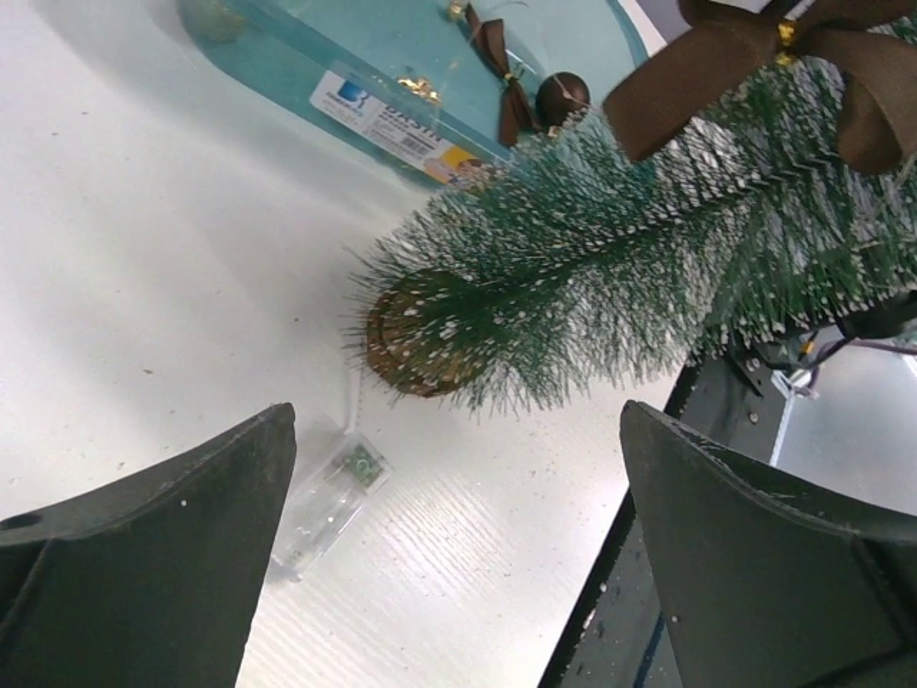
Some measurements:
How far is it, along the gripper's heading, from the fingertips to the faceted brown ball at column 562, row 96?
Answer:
roughly 0.386 m
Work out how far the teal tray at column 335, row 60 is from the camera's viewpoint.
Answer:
roughly 0.298 m
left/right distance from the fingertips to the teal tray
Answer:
left by 0.066 m
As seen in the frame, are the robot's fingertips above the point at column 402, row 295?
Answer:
no
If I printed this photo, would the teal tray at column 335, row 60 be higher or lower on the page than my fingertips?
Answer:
higher
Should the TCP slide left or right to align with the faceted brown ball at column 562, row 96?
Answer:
right
